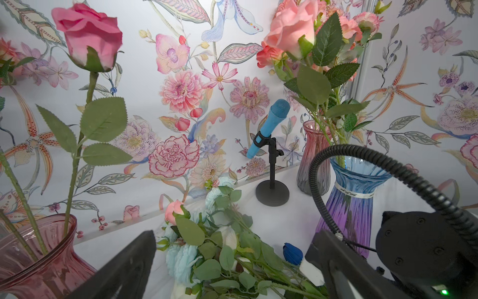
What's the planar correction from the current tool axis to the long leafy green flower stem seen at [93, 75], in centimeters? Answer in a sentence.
To line the gripper up with the long leafy green flower stem seen at [93, 75] in its own frame, it should move 16.0 cm to the left and 6.9 cm up.
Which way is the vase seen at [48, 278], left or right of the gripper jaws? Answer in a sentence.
The vase seen at [48, 278] is positioned to the gripper's left.
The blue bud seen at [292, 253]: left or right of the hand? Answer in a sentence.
Aligning the TCP with the blue bud seen at [292, 253] requires a shift to the right.
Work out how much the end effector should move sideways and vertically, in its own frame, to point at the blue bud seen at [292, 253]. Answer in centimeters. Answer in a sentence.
To center the blue bud seen at [292, 253] on the tool axis, the gripper moves 12.0 cm to the right and 26.6 cm down.
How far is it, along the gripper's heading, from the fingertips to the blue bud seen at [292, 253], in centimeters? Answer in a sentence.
The axial distance from the jaws to the blue bud seen at [292, 253] is 16.0 cm.
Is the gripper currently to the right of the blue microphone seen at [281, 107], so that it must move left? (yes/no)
no
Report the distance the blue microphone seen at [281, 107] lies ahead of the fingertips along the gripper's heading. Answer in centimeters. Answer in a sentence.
In the gripper's forward direction, the gap from the tips to the blue microphone seen at [281, 107] measures 36.1 cm.
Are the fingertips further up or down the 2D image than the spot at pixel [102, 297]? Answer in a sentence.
In the 2D image, the fingertips appear further up.
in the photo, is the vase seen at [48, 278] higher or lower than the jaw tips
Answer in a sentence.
In the photo, the vase seen at [48, 278] appears lower than the jaw tips.
